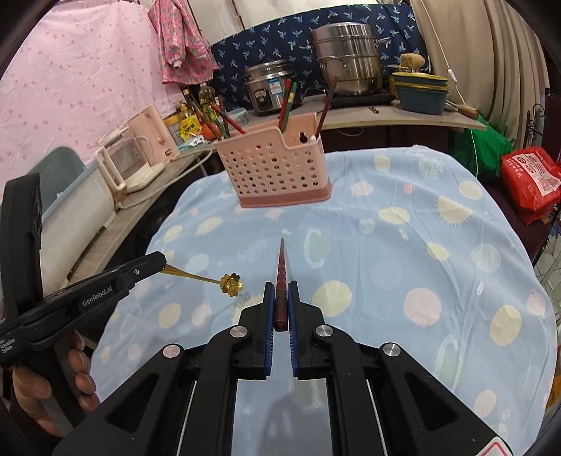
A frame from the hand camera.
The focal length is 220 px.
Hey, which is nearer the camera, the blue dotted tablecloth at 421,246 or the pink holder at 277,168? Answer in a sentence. In the depth comparison of the blue dotted tablecloth at 421,246 and the pink holder at 277,168, the closer one is the blue dotted tablecloth.
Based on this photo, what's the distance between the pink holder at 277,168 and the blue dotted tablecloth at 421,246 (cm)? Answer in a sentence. The distance separating the pink holder at 277,168 and the blue dotted tablecloth at 421,246 is roughly 25.6 cm.
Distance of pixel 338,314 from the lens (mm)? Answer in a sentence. The depth of pixel 338,314 is 226 mm.
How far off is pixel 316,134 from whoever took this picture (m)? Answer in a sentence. From the viewpoint of this photo, pixel 316,134 is 0.332 m away.
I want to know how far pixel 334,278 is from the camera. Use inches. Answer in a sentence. Pixel 334,278 lies at roughly 10.3 in from the camera.
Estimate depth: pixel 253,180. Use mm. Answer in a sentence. Pixel 253,180 lies at roughly 389 mm from the camera.
